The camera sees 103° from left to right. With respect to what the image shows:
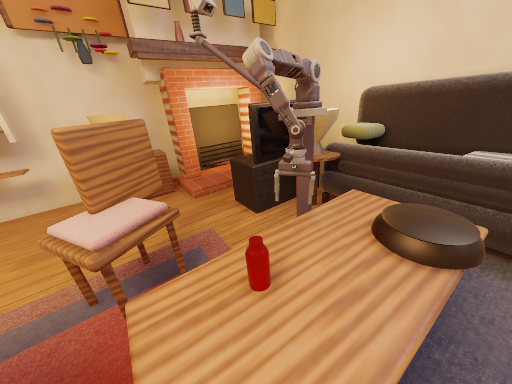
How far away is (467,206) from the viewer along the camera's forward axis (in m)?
1.221

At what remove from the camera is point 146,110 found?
2.832 meters

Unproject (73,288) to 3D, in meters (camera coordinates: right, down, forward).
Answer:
(-1.174, 0.621, 1.308)

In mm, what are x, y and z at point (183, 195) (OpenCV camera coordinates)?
(-938, 45, 2631)

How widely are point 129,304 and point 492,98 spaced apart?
2333 millimetres

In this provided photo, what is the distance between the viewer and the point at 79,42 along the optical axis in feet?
7.128

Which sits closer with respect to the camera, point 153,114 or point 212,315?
point 212,315

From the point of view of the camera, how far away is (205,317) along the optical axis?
596mm

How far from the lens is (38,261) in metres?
1.629

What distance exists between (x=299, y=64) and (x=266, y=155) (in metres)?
1.172

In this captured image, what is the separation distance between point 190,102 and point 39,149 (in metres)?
1.902

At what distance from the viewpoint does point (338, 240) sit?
86.5 cm

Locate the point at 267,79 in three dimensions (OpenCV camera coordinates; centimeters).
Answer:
(3.3, -32.4, 58.5)

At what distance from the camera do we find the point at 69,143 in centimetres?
93.0

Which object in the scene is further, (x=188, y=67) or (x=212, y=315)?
(x=188, y=67)

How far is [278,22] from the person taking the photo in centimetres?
278.8

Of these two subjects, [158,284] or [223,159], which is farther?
[223,159]

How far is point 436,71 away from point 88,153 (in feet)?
8.305

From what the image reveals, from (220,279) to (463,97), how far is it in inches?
80.44

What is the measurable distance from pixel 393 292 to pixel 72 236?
1.248 m

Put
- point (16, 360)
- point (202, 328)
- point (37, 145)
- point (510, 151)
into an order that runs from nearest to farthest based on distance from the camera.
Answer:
point (202, 328)
point (16, 360)
point (510, 151)
point (37, 145)

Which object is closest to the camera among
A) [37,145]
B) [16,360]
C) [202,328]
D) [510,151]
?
[202,328]

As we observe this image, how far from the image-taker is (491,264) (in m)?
1.215
